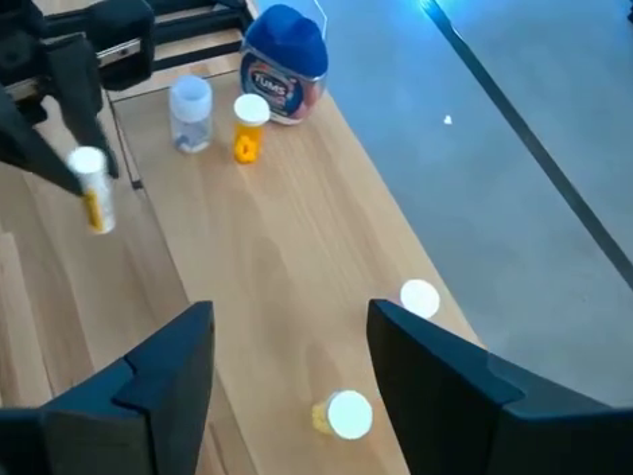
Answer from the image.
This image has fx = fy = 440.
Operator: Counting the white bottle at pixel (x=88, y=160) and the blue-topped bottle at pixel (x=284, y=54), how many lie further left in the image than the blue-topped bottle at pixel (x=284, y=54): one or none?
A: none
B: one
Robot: B
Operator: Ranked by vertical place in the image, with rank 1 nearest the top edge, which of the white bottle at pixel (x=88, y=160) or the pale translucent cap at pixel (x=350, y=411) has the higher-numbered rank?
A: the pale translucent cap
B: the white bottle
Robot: A
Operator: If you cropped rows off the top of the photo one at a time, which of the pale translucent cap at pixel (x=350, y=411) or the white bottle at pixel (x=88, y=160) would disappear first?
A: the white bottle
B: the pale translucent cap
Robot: A
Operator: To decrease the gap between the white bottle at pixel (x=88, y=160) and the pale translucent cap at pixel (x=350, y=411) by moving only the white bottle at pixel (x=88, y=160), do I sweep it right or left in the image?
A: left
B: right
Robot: B
